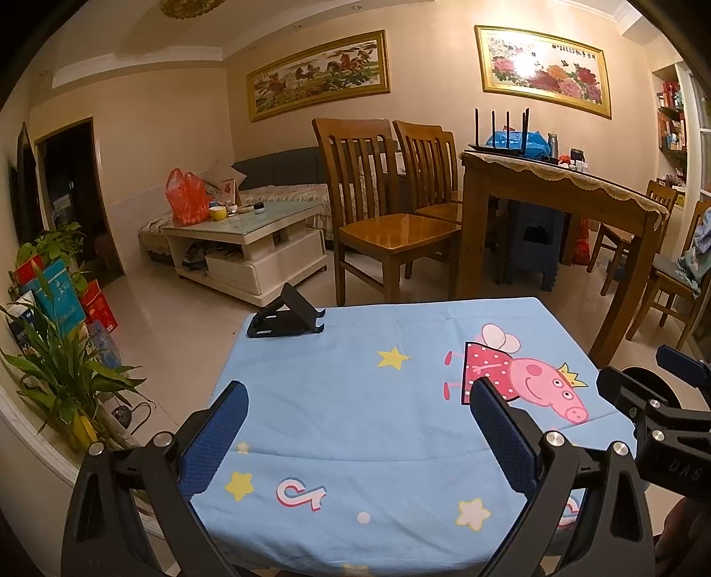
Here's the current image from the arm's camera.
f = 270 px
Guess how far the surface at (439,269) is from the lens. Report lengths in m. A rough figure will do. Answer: 1.7m
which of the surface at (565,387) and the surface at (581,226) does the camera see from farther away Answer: the surface at (581,226)
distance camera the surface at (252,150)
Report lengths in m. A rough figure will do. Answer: 2.9m
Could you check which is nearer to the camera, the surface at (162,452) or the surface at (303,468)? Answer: the surface at (162,452)
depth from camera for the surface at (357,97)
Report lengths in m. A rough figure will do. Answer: 2.1m
